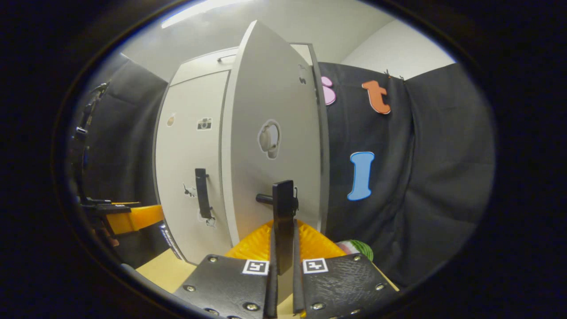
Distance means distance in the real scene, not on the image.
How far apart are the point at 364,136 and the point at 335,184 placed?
0.813 feet

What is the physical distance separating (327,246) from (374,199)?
0.559 m

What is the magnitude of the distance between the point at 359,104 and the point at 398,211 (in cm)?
60.4

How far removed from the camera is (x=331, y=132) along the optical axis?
499mm

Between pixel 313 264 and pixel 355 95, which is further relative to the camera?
pixel 355 95

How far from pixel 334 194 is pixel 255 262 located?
51.6cm

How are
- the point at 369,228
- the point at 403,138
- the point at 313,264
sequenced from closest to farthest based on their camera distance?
the point at 313,264 < the point at 403,138 < the point at 369,228

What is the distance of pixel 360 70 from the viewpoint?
0.471 meters

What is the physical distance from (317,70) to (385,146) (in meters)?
0.455

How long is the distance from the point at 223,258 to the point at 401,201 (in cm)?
74.8

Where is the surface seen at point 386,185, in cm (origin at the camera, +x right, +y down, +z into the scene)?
(44.2, 11.0, 48.8)

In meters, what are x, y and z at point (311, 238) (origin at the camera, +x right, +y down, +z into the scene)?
(0.022, 0.071, 0.101)

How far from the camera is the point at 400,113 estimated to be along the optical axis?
446 mm

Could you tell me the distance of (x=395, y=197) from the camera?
0.488 m

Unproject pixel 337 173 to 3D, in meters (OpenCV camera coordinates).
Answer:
(0.202, 0.043, 0.511)

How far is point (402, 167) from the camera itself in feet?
1.518

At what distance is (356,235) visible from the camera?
0.546 metres

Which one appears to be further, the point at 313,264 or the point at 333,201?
the point at 333,201

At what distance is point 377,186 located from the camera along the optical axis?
49.6cm

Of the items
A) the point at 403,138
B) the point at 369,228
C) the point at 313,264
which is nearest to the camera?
the point at 313,264

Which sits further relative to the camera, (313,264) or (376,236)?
(376,236)

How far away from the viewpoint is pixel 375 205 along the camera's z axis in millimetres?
508

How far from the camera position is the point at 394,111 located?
45.5cm
